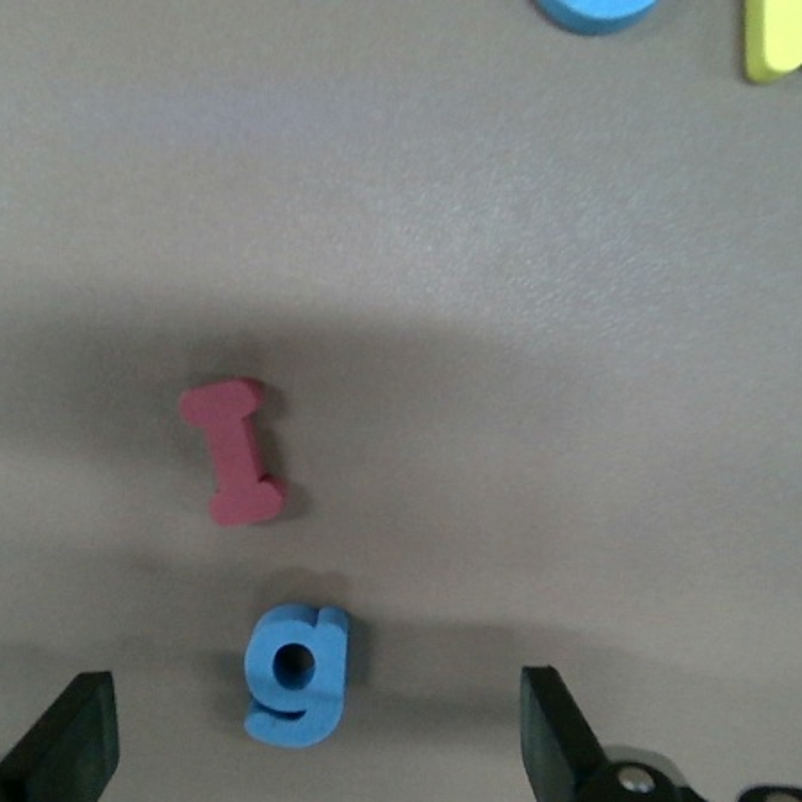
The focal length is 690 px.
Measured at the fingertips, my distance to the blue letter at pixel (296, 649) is 1.0 cm.
